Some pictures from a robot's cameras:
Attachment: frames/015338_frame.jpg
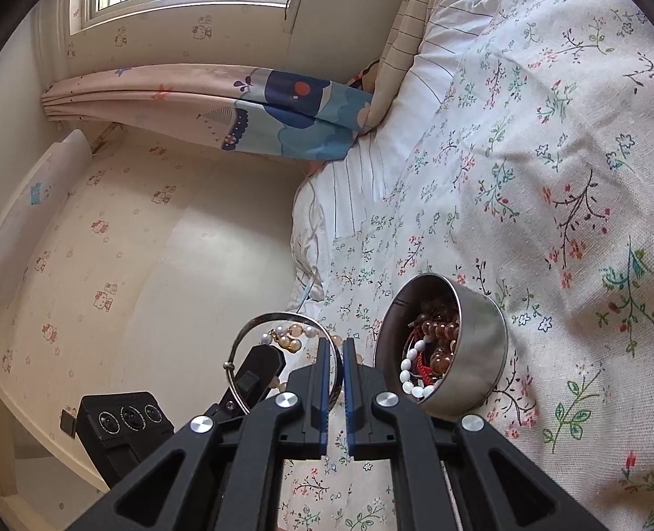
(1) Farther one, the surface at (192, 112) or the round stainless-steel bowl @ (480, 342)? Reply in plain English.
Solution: Of the surface at (192, 112) and the round stainless-steel bowl @ (480, 342), the one sitting further away is the surface at (192, 112).
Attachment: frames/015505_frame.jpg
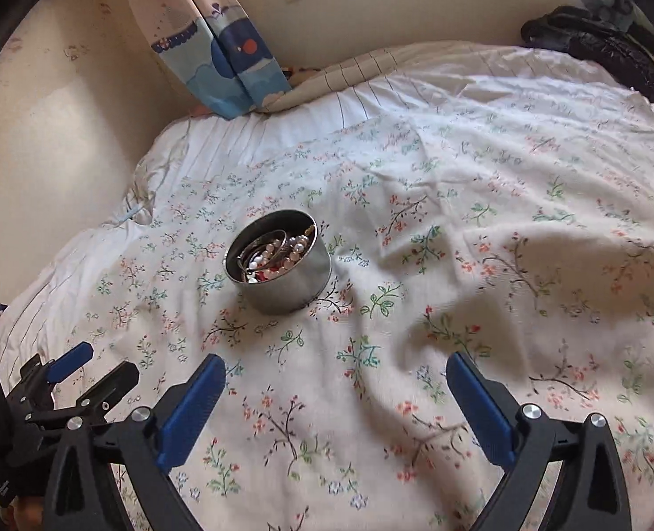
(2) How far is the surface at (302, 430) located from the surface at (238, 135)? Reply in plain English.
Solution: The segment joining the surface at (302, 430) and the surface at (238, 135) has a length of 79.5 centimeters.
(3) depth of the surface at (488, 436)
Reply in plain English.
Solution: The depth of the surface at (488, 436) is 6.3 centimeters.
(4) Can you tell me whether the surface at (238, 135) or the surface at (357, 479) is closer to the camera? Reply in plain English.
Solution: Checking the surface at (238, 135) against the surface at (357, 479), the one with less depth is the surface at (357, 479).
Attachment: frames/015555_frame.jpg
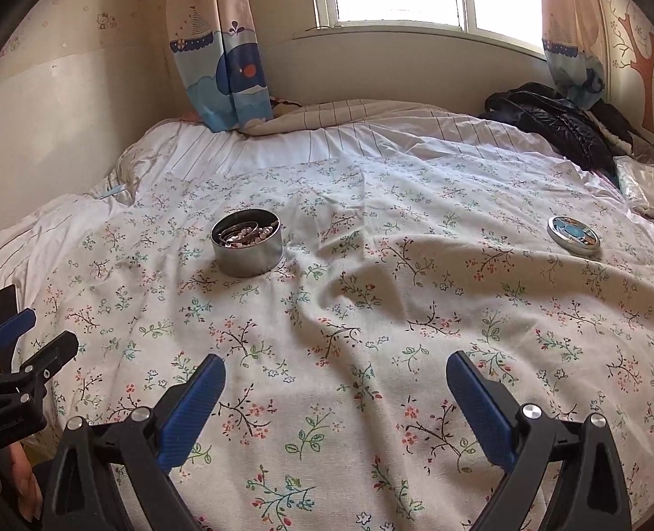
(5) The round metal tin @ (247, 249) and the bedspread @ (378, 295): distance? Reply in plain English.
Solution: As the crow flies, the round metal tin @ (247, 249) to the bedspread @ (378, 295) is 16.8 centimeters.
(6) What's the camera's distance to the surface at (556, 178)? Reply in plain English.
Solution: The surface at (556, 178) has a depth from the camera of 47.7 centimeters.
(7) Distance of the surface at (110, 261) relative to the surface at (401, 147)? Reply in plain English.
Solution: The distance separating the surface at (401, 147) and the surface at (110, 261) is roughly 75.1 centimeters.
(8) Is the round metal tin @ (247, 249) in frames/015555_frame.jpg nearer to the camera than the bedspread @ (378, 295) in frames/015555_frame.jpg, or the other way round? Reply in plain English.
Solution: Of the bedspread @ (378, 295) in frames/015555_frame.jpg and the round metal tin @ (247, 249) in frames/015555_frame.jpg, the lower depth value goes to the bedspread.
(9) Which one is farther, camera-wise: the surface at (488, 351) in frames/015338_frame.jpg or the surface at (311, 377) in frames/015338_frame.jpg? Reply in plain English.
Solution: Of the surface at (488, 351) in frames/015338_frame.jpg and the surface at (311, 377) in frames/015338_frame.jpg, the one with the larger depth is the surface at (488, 351) in frames/015338_frame.jpg.
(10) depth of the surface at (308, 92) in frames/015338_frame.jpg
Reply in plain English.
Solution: The camera is separated from the surface at (308, 92) in frames/015338_frame.jpg by 76.6 centimeters.
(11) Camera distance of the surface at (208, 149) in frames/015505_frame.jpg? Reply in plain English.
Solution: Along the camera's viewing axis, the surface at (208, 149) in frames/015505_frame.jpg is 68.5 centimeters out.
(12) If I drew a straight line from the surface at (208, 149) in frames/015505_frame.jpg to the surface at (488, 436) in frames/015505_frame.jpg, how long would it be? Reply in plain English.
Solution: Straight-line distance, the surface at (208, 149) in frames/015505_frame.jpg to the surface at (488, 436) in frames/015505_frame.jpg: 83.6 centimeters.
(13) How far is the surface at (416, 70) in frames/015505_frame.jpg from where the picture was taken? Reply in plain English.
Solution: The surface at (416, 70) in frames/015505_frame.jpg is at a depth of 56.2 centimeters.
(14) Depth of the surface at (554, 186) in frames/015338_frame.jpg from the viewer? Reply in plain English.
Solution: Looking through the camera, the surface at (554, 186) in frames/015338_frame.jpg is about 9.9 centimeters away.
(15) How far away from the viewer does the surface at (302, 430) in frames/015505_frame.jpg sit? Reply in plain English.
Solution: From the lens, the surface at (302, 430) in frames/015505_frame.jpg is about 15.7 centimeters away.
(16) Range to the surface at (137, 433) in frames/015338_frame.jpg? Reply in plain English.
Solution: In camera coordinates, the surface at (137, 433) in frames/015338_frame.jpg has a depth of 13.1 centimeters.
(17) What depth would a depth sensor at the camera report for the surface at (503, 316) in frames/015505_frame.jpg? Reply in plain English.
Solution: The photo places the surface at (503, 316) in frames/015505_frame.jpg at a depth of 14.1 centimeters.
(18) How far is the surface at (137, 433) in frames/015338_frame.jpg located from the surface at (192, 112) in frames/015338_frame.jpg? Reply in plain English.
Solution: The distance from the surface at (137, 433) in frames/015338_frame.jpg to the surface at (192, 112) in frames/015338_frame.jpg is 112.0 centimeters.
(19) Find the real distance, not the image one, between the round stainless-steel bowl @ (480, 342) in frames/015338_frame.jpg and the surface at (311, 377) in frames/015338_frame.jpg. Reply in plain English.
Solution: In the real scene, the round stainless-steel bowl @ (480, 342) in frames/015338_frame.jpg and the surface at (311, 377) in frames/015338_frame.jpg are separated by 10.3 centimeters, point to point.
